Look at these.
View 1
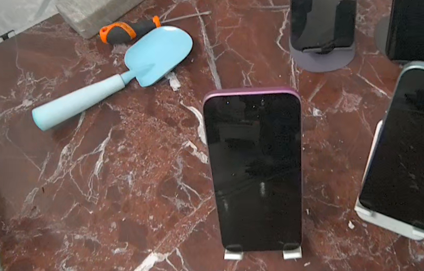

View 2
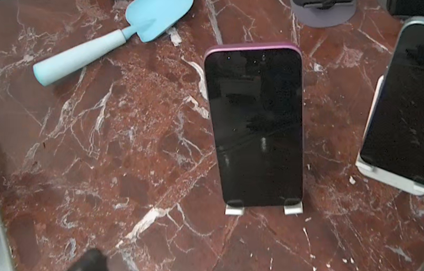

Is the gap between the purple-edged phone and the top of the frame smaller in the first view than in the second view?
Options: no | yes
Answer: no
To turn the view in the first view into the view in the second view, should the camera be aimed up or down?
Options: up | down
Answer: down
